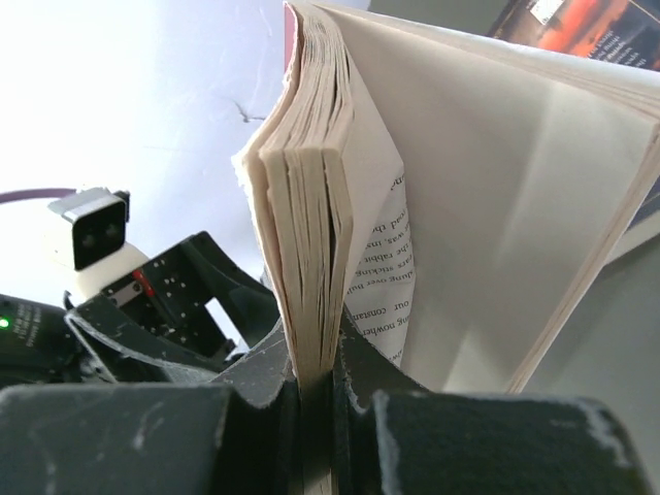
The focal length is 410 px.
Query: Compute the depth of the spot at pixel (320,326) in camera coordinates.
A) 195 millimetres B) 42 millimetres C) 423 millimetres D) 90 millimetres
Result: D
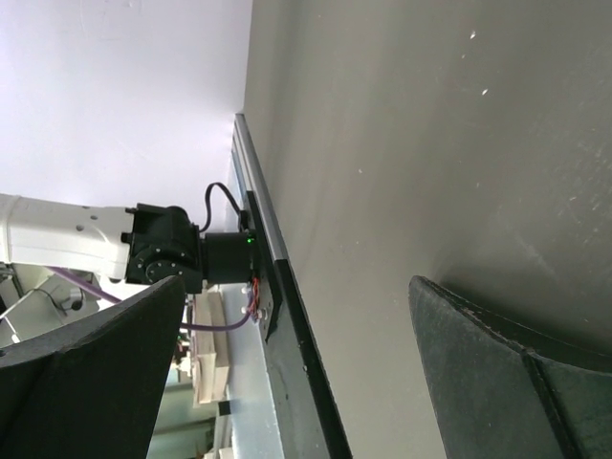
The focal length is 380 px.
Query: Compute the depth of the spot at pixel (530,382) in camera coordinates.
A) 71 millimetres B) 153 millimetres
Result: A
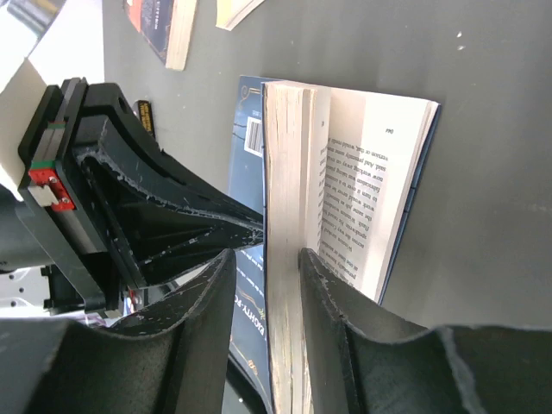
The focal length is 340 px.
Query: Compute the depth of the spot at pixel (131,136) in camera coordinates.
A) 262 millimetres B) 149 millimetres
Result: B
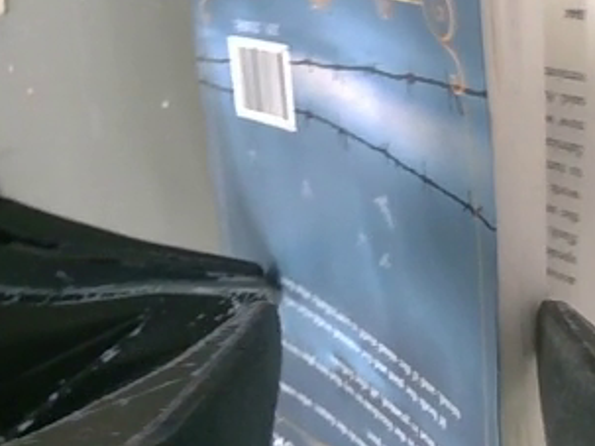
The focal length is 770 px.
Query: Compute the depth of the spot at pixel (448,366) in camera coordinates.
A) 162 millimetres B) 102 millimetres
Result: A
